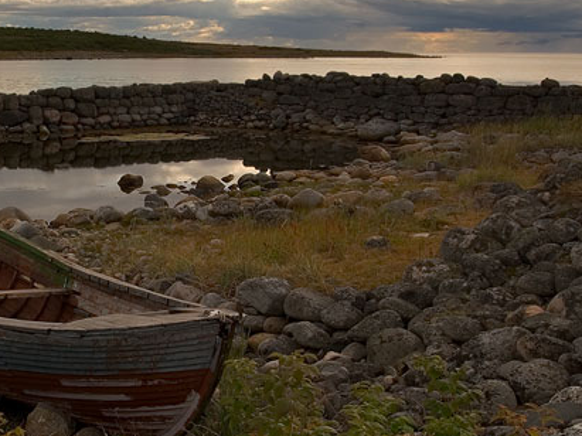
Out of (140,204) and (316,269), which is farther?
(140,204)

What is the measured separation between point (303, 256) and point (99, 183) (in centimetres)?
1180

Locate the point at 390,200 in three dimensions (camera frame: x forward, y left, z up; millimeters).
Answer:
(15669, -1693, 303)

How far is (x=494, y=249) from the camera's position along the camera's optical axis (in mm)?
10332

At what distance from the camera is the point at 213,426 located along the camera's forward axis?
7.47 metres

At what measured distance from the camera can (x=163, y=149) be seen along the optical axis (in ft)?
95.3

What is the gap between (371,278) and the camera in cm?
1089

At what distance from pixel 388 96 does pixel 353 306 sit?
24871 millimetres

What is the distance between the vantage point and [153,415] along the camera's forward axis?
723 centimetres

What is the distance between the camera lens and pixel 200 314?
270 inches

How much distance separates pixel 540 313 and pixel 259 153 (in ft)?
67.4

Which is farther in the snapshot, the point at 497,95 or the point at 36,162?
the point at 497,95

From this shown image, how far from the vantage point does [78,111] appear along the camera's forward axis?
3274cm

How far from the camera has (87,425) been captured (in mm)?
7506

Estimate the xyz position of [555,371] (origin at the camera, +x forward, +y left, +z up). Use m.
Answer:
(7.19, -2.05, -1.21)

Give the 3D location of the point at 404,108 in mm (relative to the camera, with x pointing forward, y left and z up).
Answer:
(32887, -4043, 3981)

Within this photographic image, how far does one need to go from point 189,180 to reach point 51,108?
11.7 m

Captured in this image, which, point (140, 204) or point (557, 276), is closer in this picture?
point (557, 276)

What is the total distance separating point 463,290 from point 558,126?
17.5 metres

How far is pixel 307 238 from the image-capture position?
1276cm

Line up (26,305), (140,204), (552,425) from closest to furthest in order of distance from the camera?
(552,425), (26,305), (140,204)

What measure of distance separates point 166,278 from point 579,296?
5175 millimetres

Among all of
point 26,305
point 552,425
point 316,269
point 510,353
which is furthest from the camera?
point 316,269
